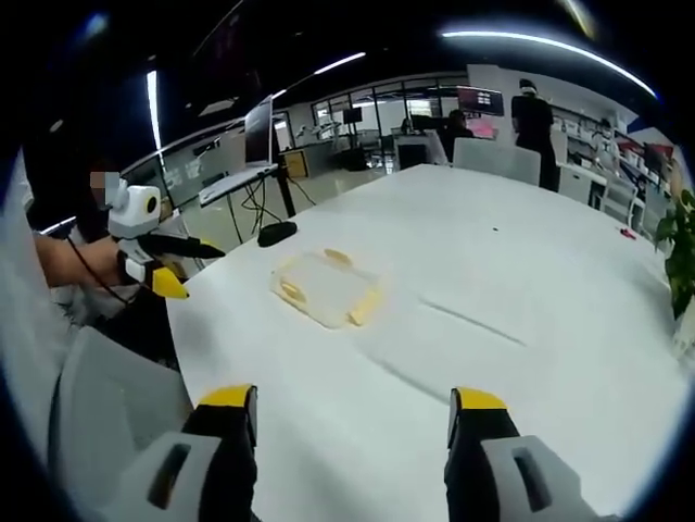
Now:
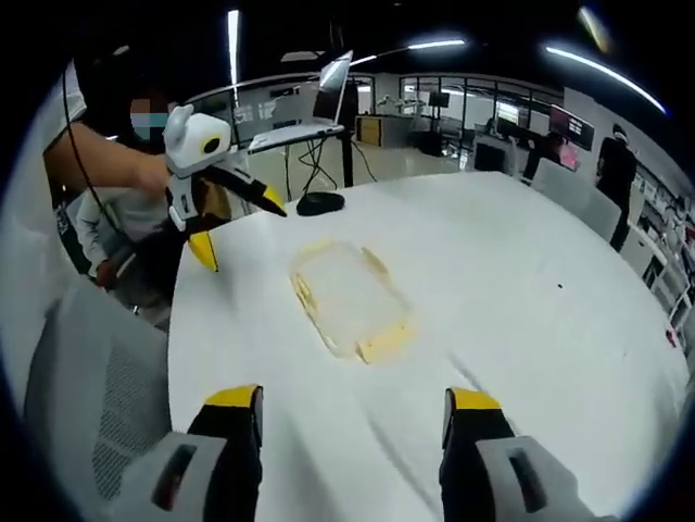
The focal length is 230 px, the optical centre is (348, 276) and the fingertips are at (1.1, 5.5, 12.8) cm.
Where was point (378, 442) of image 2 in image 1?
[390, 373]
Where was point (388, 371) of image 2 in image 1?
[377, 324]
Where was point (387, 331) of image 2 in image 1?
[365, 299]
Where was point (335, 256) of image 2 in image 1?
[305, 265]
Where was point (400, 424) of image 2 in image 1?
[401, 355]
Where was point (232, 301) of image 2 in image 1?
[229, 323]
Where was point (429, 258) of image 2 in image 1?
[381, 243]
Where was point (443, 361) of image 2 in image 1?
[416, 304]
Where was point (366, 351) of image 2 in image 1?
[356, 316]
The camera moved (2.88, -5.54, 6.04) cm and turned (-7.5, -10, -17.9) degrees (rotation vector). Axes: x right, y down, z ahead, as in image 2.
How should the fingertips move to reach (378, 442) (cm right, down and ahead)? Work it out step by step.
Same point in image 1: (390, 373)
Lens distortion: too large to triangulate
Depth by eye ≈ 15.9 cm
Right of the camera ≈ 2.5 cm
Down from the camera ≈ 14.2 cm
Offset = (right, down, depth) - fingertips = (2.5, 14.2, 15.9) - (1.1, 5.5, 12.8) = (1.4, 8.7, 3.1) cm
Between the fingers? no
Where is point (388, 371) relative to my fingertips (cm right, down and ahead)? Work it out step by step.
Same point in image 1: (377, 324)
Lens distortion: too large to triangulate
Depth by eye ≈ 21.0 cm
Right of the camera ≈ 3.9 cm
Down from the camera ≈ 9.3 cm
Offset = (right, down, depth) - fingertips = (3.9, 9.3, 21.0) - (1.1, 5.5, 12.8) = (2.8, 3.8, 8.2) cm
Between the fingers? no
